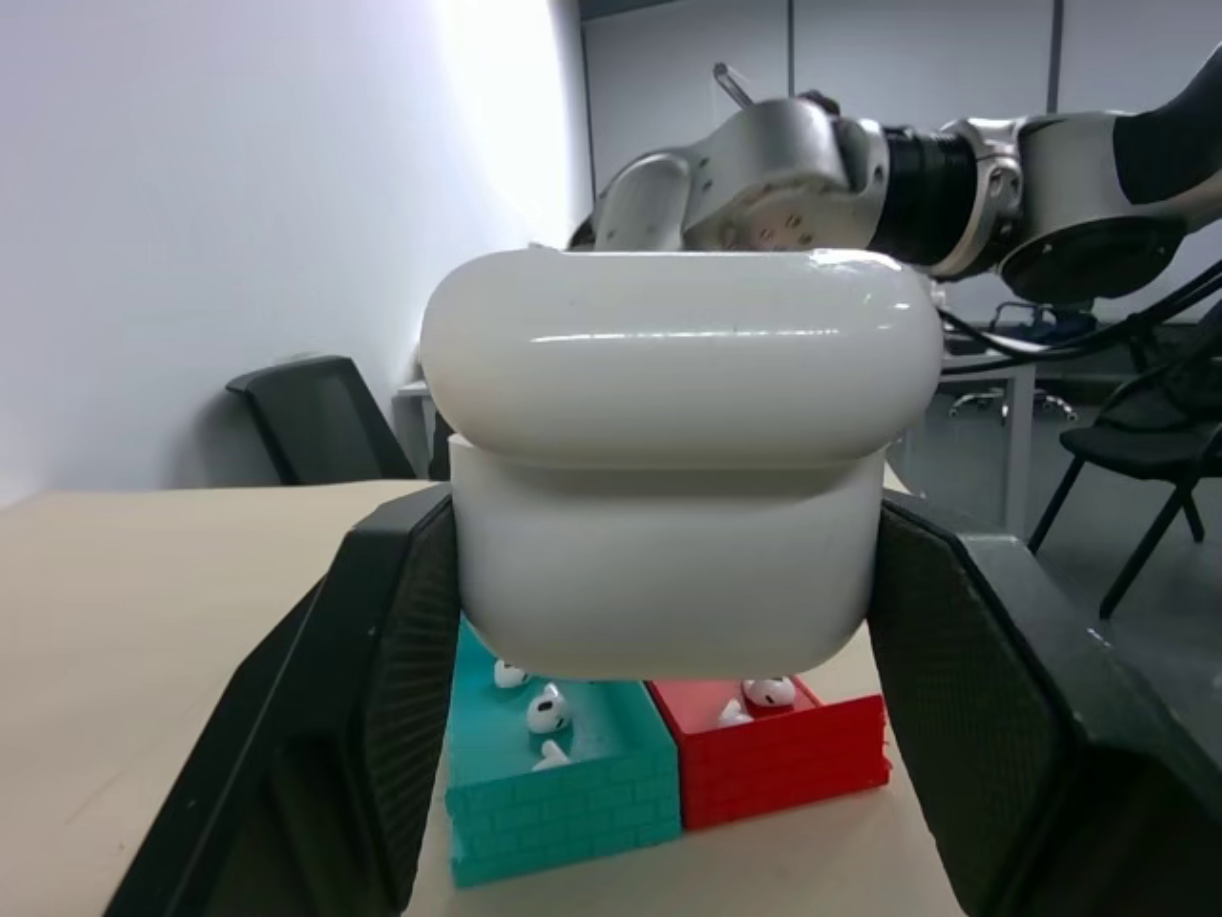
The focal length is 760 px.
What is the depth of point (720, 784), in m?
0.264
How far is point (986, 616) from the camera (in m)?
0.066
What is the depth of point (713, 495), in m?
0.082
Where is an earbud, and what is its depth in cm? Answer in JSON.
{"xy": [783, 696], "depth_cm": 32.2}
